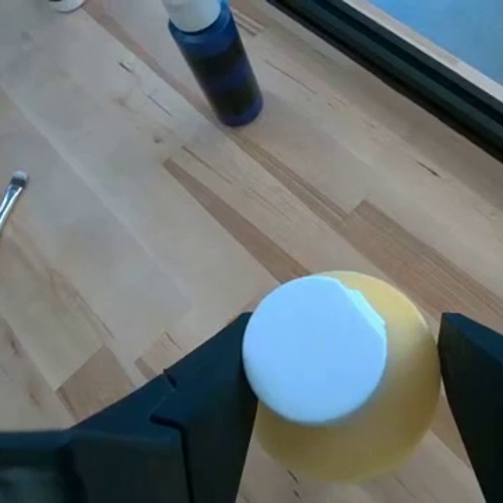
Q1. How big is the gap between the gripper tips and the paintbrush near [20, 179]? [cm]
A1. 30.3

